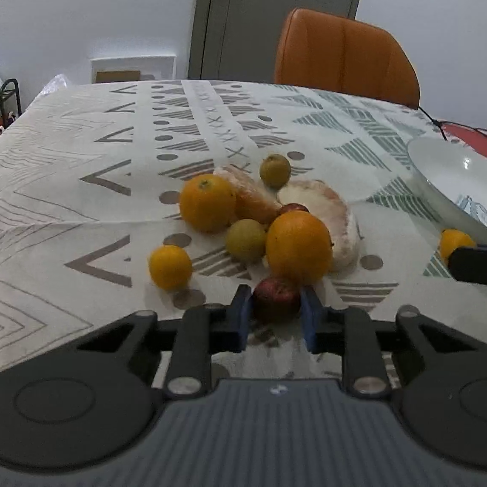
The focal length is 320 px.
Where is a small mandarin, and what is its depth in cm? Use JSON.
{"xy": [170, 260], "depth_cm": 16.0}
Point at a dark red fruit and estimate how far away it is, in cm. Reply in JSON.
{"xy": [276, 296], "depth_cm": 15.9}
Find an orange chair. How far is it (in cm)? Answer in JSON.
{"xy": [344, 53], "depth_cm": 79.5}
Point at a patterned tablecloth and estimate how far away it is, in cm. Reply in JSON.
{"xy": [68, 172], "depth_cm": 22.4}
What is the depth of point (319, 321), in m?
0.104
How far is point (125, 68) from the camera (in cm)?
137.0
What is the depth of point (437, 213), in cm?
28.4
